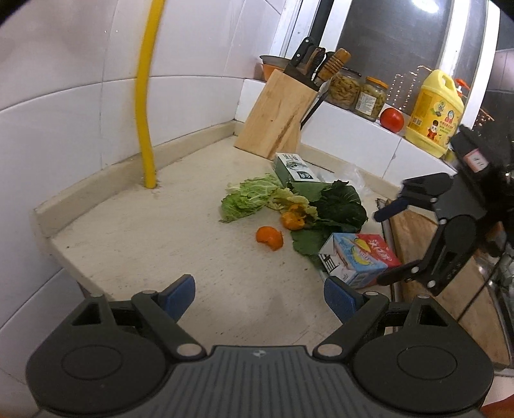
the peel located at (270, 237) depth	12 in
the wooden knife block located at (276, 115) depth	20 in
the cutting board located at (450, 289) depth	12 in
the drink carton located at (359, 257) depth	10 in
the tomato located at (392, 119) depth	20 in
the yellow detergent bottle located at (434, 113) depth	17 in
